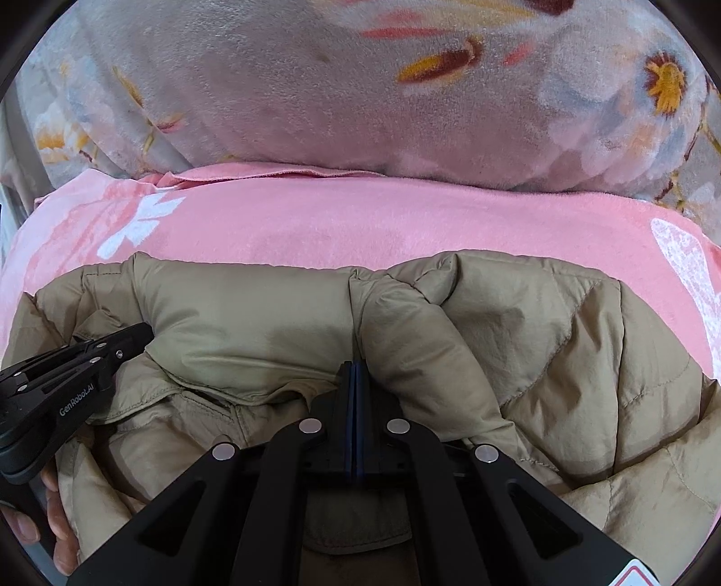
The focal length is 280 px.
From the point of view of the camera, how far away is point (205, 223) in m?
0.203

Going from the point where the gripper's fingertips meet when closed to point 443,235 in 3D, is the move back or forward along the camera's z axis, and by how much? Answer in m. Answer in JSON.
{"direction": "forward", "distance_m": 0.036}

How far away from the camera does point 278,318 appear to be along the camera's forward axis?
0.363 feet

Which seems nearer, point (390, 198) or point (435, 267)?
point (435, 267)

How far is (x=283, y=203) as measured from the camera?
0.680ft

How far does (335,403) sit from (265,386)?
0.037 m

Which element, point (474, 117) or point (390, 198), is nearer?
point (474, 117)

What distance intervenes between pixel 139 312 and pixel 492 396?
0.193 m

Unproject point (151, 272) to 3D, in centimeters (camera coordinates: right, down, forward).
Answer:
(-13.1, -1.9, 13.6)

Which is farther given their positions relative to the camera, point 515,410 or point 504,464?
point 515,410

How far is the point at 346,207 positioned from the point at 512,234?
11.9cm

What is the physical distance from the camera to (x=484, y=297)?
94 mm

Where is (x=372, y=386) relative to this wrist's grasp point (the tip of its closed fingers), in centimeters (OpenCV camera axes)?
(0.3, -0.7, -3.4)

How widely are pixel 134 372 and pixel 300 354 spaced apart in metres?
0.090

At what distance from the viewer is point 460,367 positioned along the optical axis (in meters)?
0.081

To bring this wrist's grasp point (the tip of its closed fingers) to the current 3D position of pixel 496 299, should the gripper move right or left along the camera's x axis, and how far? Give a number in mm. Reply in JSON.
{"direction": "right", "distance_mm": 47}

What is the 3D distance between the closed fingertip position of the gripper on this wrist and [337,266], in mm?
64

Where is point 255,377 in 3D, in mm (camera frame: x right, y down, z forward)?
(-44, 31, 105)

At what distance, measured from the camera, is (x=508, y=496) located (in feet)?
0.150

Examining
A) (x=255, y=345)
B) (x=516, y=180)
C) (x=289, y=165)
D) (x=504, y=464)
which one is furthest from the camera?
(x=289, y=165)

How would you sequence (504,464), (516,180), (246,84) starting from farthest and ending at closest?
(516,180) → (246,84) → (504,464)

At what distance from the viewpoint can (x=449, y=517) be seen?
0.042 m

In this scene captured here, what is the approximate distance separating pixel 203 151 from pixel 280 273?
0.234m

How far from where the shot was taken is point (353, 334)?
110 mm

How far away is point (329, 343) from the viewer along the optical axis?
109 millimetres

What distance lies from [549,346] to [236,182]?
0.282 metres

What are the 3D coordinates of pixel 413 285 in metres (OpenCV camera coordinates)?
(0.019, -0.006, 0.104)
